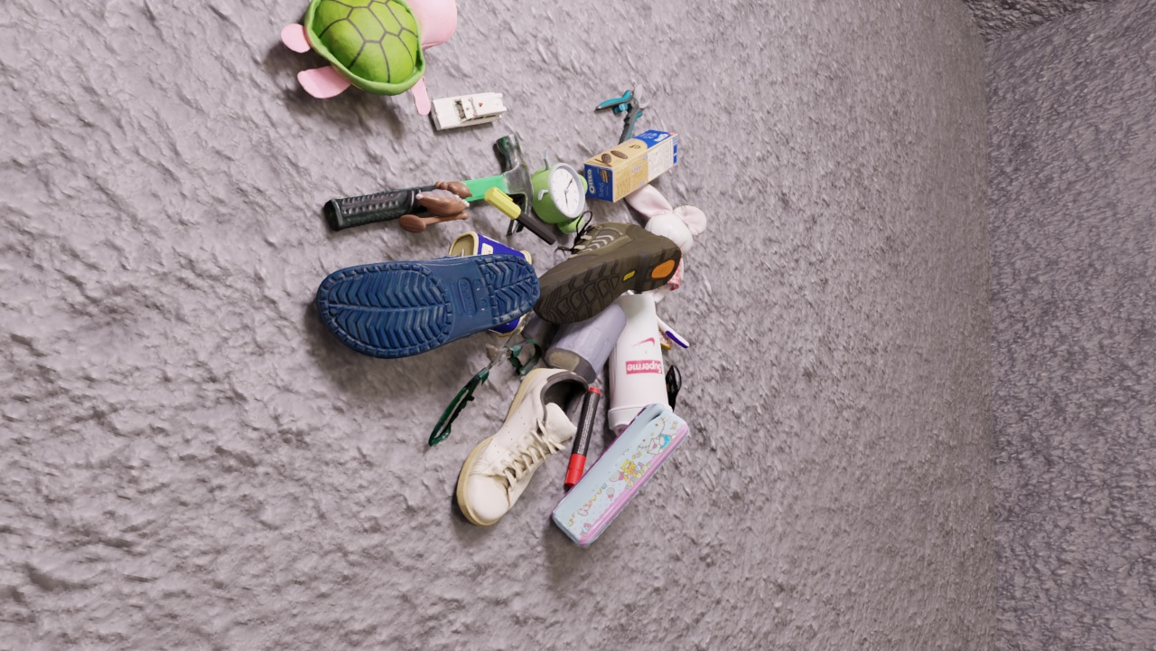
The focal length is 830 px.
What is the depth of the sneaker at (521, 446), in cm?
103.7
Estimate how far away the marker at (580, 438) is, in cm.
117.1
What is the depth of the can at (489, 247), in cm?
104.6
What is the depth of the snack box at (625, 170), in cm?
130.4
